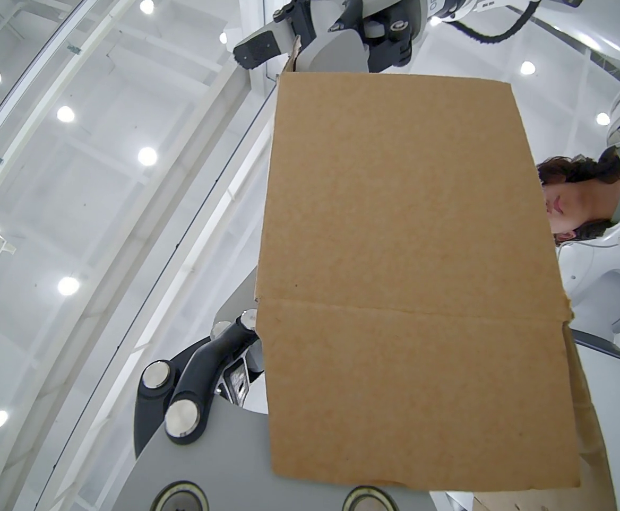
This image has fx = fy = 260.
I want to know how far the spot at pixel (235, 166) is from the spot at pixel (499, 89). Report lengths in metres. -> Around 3.19 m
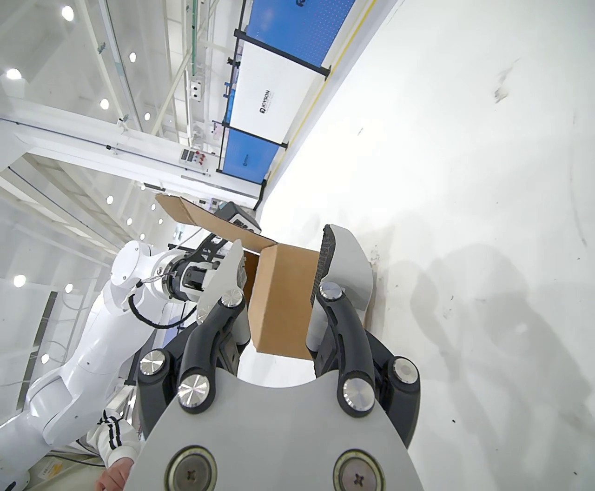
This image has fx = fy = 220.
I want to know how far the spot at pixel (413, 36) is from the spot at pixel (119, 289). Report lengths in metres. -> Around 0.50 m
